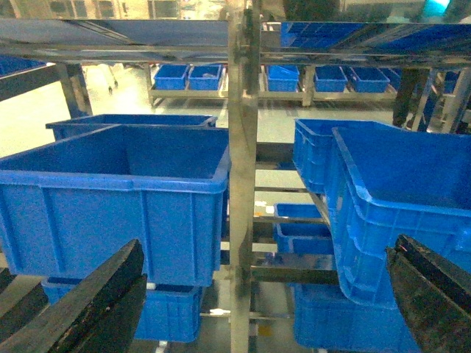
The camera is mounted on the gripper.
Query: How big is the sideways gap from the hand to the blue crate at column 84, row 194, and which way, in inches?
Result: Left 8.6 in.
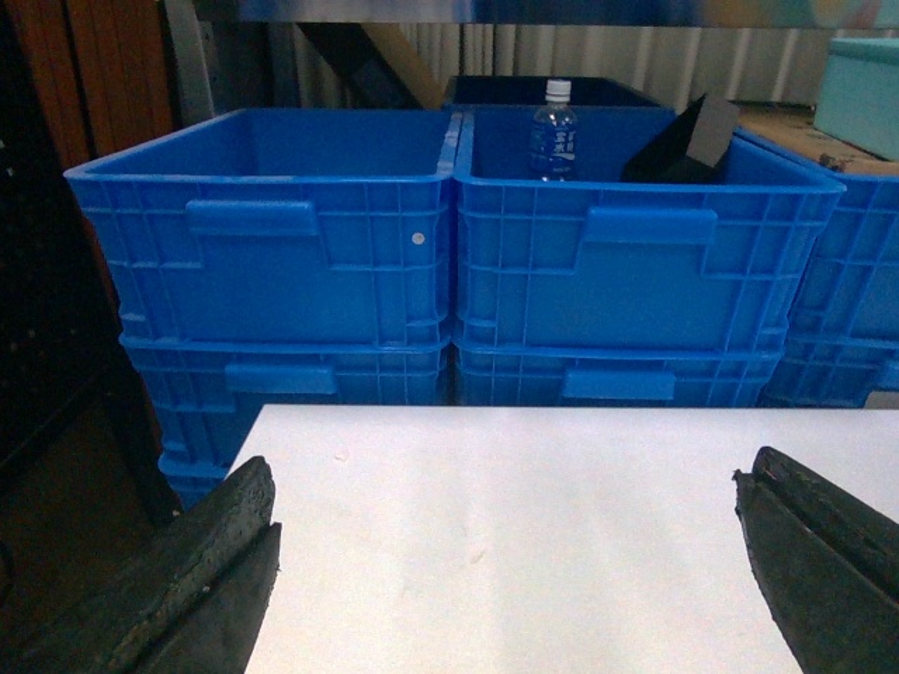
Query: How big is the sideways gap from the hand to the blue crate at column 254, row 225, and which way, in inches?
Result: Left 6.8 in.
